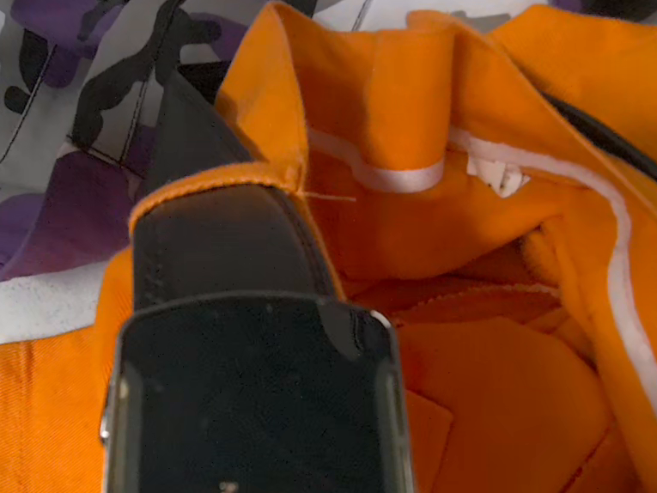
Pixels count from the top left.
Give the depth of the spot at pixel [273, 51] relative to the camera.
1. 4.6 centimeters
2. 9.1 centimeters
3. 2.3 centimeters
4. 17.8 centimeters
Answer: 4
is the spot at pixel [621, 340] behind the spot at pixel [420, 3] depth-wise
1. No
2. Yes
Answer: 1
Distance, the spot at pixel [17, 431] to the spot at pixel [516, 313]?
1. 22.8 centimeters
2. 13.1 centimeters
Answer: 1
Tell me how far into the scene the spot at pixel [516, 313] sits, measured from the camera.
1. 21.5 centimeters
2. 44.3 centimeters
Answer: 1
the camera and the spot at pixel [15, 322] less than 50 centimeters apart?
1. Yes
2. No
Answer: 1
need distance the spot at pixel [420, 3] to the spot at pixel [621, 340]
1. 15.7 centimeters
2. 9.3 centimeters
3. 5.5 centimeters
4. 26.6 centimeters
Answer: 1
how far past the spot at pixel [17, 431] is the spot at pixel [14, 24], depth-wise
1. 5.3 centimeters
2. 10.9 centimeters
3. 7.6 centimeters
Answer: 3
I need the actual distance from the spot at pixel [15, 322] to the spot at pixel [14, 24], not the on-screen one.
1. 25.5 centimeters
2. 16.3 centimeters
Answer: 2
